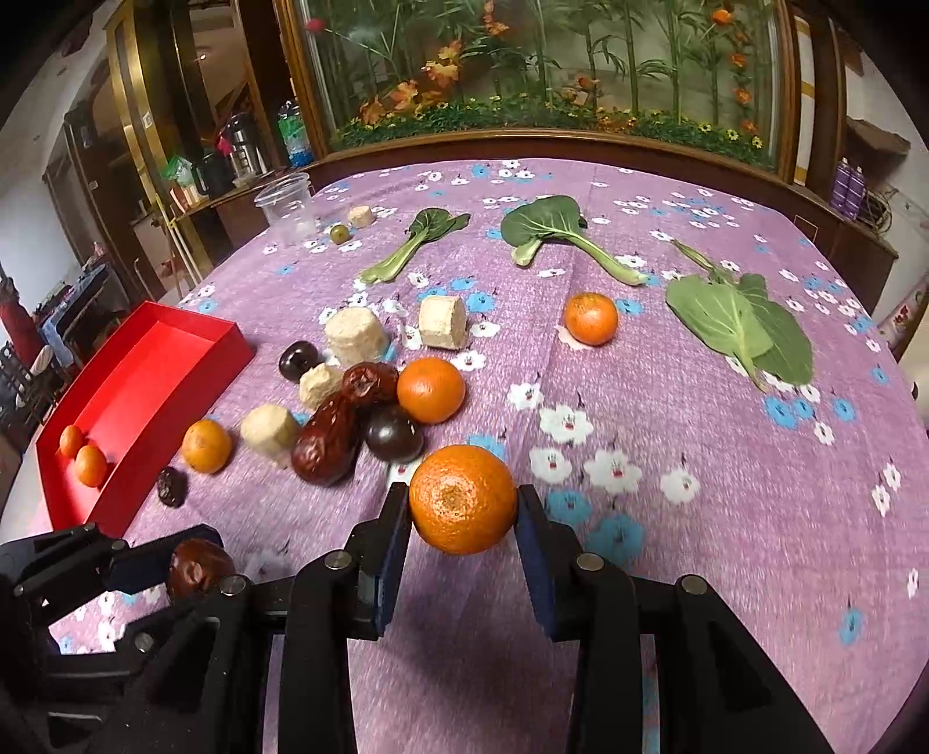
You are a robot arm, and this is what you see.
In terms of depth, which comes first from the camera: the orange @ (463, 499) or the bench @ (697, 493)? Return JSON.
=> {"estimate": "orange"}
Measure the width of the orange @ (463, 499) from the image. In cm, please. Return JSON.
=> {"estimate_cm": 3.4}
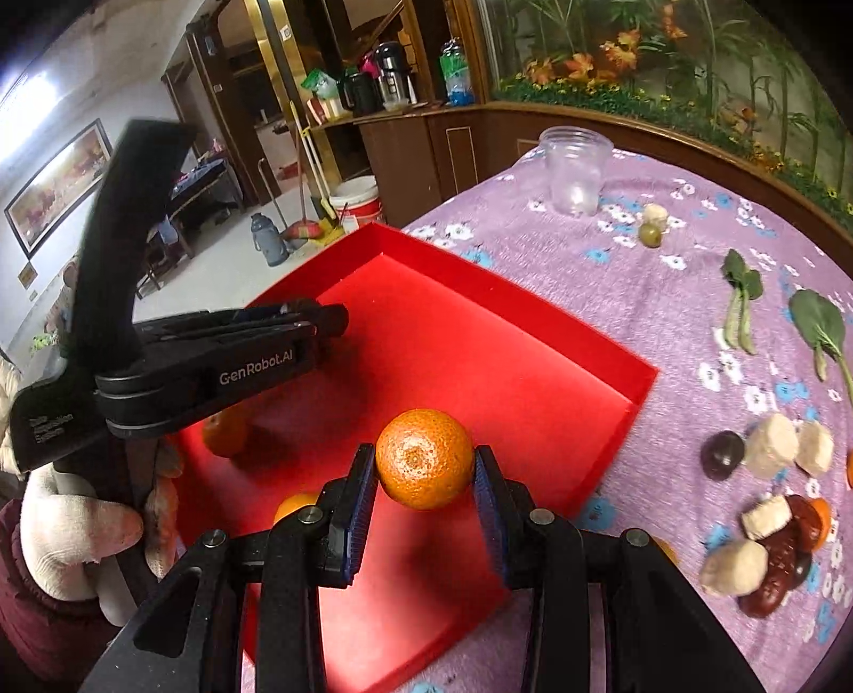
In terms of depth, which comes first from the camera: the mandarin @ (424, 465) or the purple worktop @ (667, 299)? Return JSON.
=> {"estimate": "mandarin"}
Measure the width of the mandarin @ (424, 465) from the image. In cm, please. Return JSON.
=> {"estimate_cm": 3.5}
